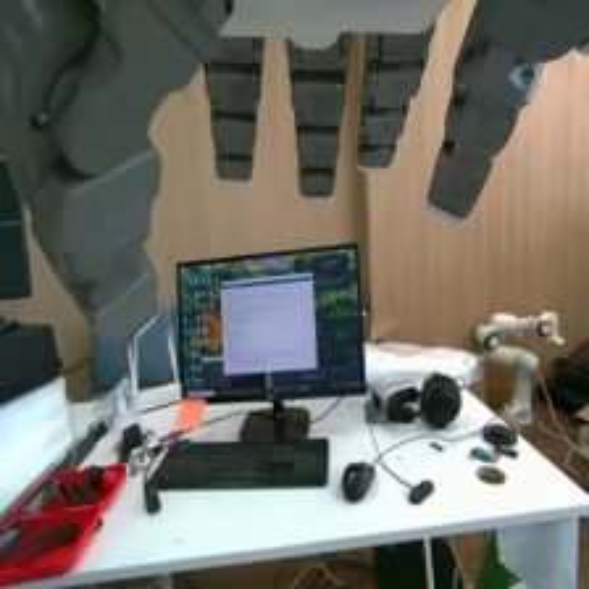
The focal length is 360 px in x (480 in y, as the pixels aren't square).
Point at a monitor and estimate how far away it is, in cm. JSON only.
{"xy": [287, 327], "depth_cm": 105.3}
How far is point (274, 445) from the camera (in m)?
0.975
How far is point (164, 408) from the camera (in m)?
1.313
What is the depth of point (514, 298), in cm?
280.3
